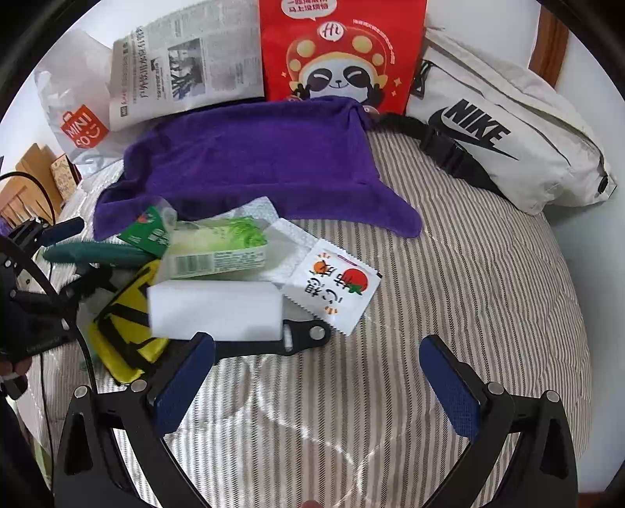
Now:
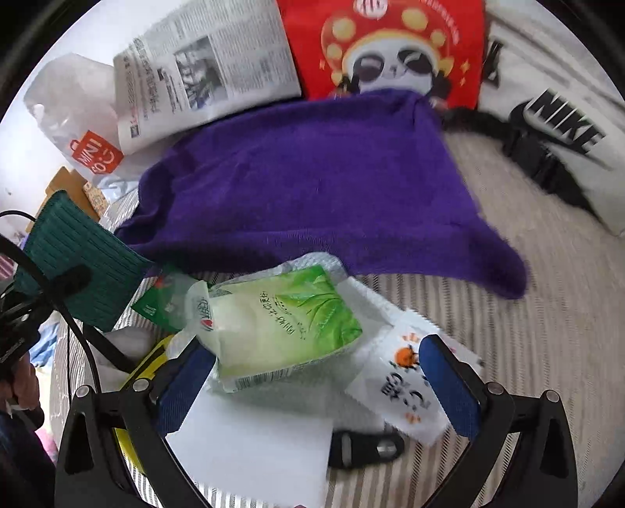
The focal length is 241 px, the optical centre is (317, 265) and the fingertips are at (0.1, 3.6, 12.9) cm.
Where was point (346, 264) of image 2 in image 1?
[281, 211]
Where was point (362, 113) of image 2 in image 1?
[311, 113]
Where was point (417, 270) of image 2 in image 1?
[335, 217]
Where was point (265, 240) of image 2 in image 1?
[223, 199]
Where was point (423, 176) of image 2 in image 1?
[348, 158]
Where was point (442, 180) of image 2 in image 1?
[360, 158]
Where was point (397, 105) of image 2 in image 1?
[338, 109]
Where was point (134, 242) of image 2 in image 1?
[119, 200]
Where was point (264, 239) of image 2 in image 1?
[223, 198]
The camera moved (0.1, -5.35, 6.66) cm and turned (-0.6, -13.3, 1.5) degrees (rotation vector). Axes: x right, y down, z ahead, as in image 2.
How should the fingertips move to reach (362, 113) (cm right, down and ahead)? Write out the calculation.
Same point in image 1: (311, 113)
Lens distortion: too large to triangulate
Depth: about 23.5 cm
Right of the camera: about 5.3 cm
Down from the camera: about -17.7 cm
Offset = (right, down, depth) - fingertips = (5.3, -17.7, 23.5) - (0.1, 3.6, 12.9) = (5.2, -21.3, 10.6) cm
Between the fingers? no
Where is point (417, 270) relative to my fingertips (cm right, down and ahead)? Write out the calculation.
Same point in image 1: (335, 217)
Lens distortion: small
Corrected for the turn = (335, 217) rotated by (0.6, 13.3, -1.5) degrees = (392, 211)
Parallax in y = 211 - 270 = -59 px
Pixels from centre = 211 - 265 = -54 px
Depth = (focal length * move down - pixels from centre * move ahead) / parallax = (241 * (-5.35) - (-54) * 6.66) / (-59) = (-1289.35 - (-359.64)) / (-59) = -929.71 / (-59) = 15.8 cm
Right of the camera: about 7.0 cm
Down from the camera: about 0.4 cm
Offset = (right, down, depth) - fingertips = (7.0, 0.4, 15.8) - (0.1, 3.6, 12.9) = (6.9, -3.2, 2.9) cm
Between the fingers? no
